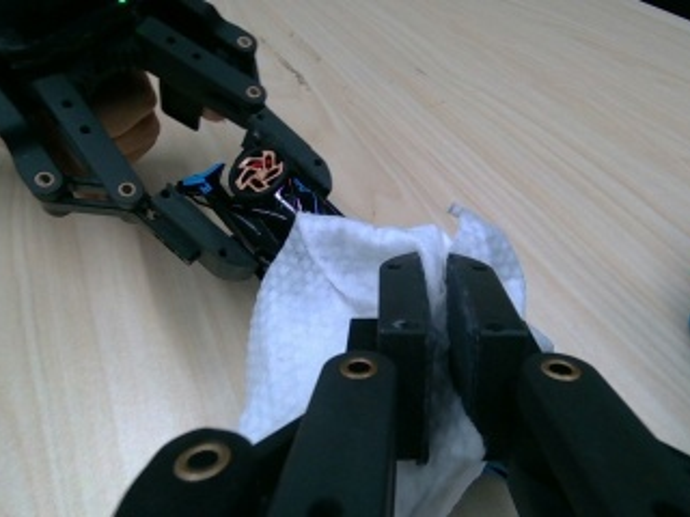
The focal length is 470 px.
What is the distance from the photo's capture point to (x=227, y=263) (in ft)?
0.535

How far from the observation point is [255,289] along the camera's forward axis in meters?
0.211

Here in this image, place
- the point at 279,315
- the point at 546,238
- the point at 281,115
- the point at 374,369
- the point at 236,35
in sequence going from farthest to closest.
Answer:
1. the point at 281,115
2. the point at 546,238
3. the point at 236,35
4. the point at 279,315
5. the point at 374,369

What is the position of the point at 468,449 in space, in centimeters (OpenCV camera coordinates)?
(2.1, 3.2, 7.7)

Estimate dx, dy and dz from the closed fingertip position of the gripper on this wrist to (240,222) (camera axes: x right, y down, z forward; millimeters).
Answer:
(-57, -20, 67)

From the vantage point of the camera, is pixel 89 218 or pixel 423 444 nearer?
pixel 423 444

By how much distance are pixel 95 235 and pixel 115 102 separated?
71mm

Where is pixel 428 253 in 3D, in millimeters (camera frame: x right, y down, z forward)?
(16, -1, 90)

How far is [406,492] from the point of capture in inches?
3.16

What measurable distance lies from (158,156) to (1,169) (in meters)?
0.087

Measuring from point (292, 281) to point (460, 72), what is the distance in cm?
29.4

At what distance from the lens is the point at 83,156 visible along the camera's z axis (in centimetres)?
15.8

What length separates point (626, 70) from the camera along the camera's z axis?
0.330 meters

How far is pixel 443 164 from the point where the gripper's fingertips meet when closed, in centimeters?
16.9

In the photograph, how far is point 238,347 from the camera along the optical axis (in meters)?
0.192

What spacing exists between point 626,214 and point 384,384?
0.219 metres

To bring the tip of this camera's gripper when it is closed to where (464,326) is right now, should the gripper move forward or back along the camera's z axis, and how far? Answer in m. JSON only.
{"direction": "back", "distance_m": 0.036}

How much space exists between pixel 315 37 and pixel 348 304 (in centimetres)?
35.2

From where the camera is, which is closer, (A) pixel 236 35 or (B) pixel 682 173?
(A) pixel 236 35

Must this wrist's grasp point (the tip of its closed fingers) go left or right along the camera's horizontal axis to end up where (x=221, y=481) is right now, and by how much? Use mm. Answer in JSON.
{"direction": "left", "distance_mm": 32}

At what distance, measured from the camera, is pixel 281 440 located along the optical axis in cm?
6.3

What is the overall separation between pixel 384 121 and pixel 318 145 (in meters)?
0.048

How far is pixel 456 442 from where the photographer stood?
7.9 centimetres

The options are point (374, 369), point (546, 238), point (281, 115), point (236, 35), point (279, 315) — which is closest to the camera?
point (374, 369)

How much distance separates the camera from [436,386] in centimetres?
8.4

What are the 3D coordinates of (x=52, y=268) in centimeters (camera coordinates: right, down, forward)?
(-13.4, 0.4, 22.8)

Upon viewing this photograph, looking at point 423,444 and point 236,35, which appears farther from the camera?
point 236,35
